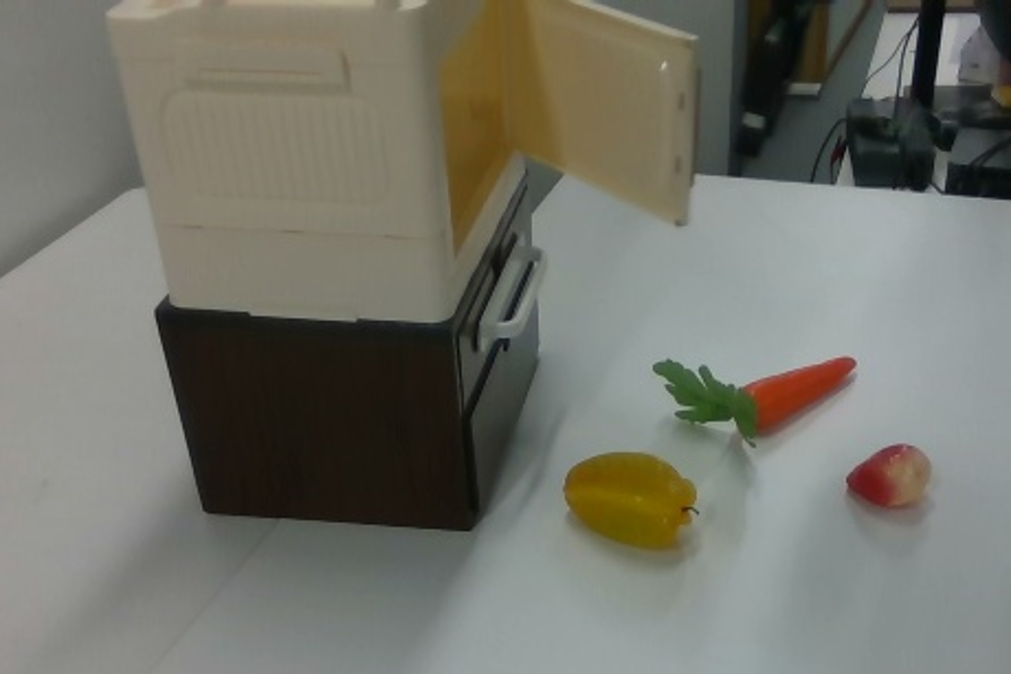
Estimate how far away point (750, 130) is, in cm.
108.3
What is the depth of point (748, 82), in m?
1.04
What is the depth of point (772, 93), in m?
1.04
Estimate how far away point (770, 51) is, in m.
1.02
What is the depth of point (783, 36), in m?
1.04
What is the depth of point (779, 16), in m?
1.03
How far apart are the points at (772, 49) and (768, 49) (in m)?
0.003
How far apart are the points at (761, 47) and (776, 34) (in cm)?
2.2
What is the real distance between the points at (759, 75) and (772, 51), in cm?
2.2
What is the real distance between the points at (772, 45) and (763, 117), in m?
0.07
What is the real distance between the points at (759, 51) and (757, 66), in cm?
1.3
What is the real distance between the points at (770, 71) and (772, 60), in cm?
0.9
